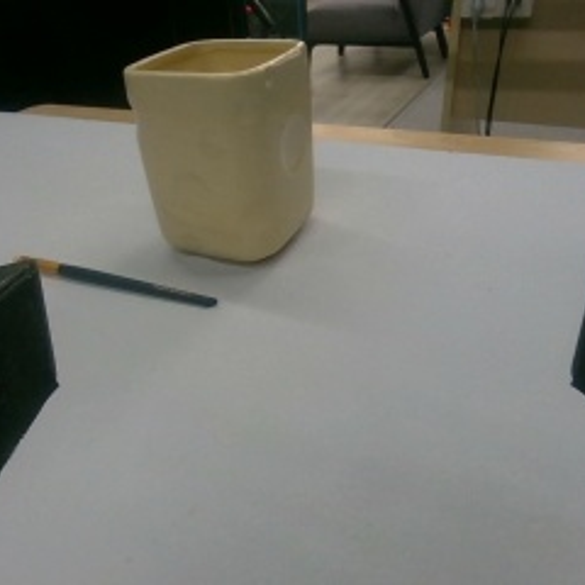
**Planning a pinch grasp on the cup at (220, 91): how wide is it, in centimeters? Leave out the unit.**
9.8

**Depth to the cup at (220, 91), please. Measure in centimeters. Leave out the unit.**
25.6

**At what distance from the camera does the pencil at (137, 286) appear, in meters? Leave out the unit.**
0.303

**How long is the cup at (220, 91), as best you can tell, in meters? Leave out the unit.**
0.139

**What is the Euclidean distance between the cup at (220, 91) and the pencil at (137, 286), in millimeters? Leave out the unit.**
117

